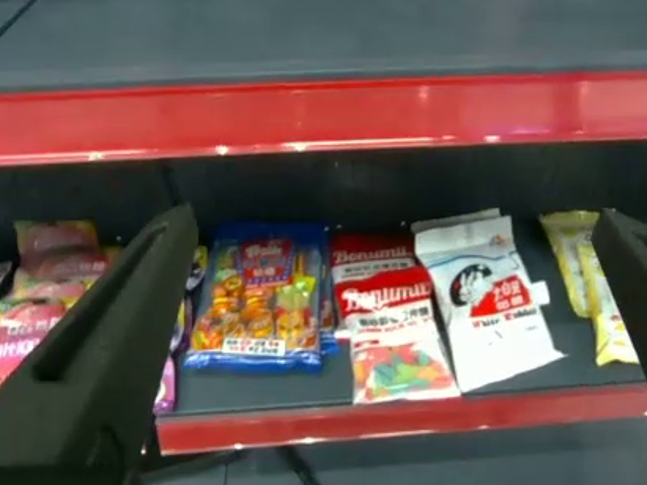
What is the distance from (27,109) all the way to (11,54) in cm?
6.6

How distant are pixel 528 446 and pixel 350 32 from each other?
0.880 m

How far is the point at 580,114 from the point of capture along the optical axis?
30.0 cm

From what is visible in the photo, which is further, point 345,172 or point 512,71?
point 345,172

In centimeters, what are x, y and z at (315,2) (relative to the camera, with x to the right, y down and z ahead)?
(-0.6, -17.9, 38.9)

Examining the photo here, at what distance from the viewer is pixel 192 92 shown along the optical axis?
30.1cm

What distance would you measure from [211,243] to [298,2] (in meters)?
0.438

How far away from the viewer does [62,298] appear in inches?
27.32

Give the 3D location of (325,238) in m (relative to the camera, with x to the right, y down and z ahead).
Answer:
(0.003, -0.005, 0.755)

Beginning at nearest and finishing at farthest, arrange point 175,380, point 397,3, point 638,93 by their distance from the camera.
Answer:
point 638,93 → point 397,3 → point 175,380

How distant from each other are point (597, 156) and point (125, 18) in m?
0.637

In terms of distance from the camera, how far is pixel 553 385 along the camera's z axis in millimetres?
605

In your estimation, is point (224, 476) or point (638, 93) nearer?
point (638, 93)

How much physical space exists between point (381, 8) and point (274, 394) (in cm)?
43.3

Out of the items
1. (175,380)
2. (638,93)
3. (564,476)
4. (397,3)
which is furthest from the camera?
(564,476)

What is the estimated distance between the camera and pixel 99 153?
0.312 meters

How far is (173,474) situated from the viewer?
950 mm

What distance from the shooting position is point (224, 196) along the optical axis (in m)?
0.757

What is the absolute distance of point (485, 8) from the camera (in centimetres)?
36.7

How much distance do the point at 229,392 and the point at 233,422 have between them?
3.5cm

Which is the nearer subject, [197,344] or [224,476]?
[197,344]

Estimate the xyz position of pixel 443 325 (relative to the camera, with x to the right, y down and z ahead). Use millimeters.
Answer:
(152, 106, 650)

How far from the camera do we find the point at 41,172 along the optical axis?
0.741m
